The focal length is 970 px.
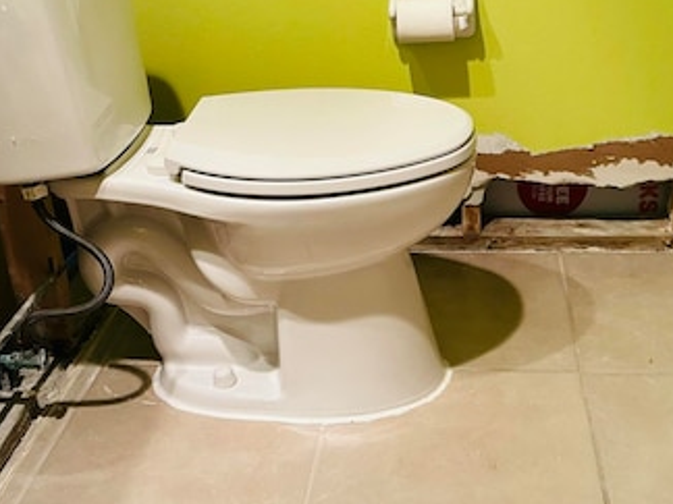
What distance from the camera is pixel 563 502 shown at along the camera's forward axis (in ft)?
4.21

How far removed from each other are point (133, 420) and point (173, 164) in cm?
42

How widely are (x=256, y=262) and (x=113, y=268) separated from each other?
9.9 inches

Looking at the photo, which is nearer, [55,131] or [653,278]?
[55,131]

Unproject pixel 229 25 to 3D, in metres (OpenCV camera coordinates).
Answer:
(-0.19, -0.41, 1.74)

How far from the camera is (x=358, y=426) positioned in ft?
4.75

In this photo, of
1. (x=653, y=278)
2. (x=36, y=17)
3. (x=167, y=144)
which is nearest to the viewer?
(x=36, y=17)

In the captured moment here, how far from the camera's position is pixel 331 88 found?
163cm

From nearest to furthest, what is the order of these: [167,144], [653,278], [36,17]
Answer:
[36,17] < [167,144] < [653,278]

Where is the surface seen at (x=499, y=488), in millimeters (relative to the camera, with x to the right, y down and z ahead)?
(218, 314, 1314)

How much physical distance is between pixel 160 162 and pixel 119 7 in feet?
0.77

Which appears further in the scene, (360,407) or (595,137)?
(595,137)

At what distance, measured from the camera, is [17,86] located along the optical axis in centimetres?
124

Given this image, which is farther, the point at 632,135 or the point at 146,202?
the point at 632,135

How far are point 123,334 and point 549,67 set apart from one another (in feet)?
2.91

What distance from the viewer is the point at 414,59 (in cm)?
173

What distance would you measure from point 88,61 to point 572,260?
983 millimetres

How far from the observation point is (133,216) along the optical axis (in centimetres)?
147

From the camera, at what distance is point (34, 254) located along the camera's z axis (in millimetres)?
1553

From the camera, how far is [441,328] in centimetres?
166

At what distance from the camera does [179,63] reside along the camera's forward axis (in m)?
1.79

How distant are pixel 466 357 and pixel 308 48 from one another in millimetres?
623

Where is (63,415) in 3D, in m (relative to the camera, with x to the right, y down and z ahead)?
(-0.41, 0.25, 1.52)
